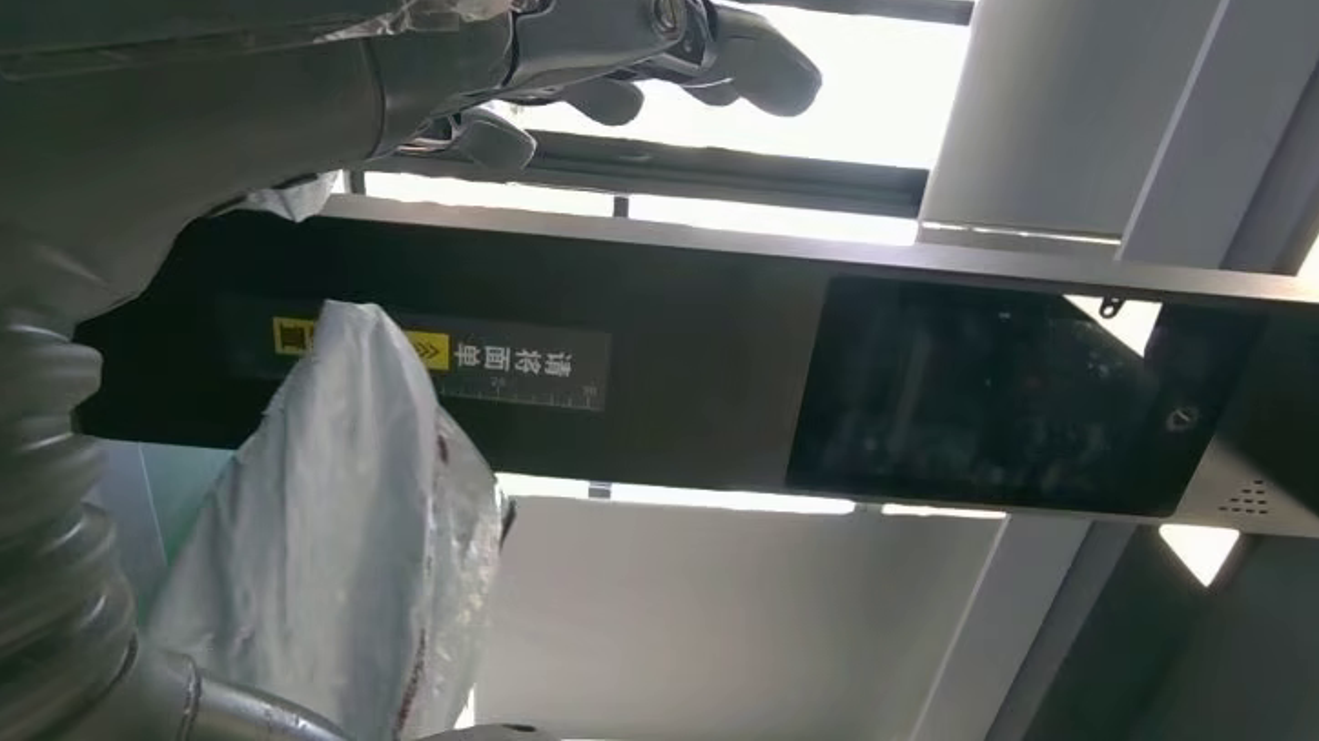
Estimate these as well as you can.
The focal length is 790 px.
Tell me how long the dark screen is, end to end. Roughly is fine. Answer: 233 mm
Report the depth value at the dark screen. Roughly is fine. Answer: 429 mm
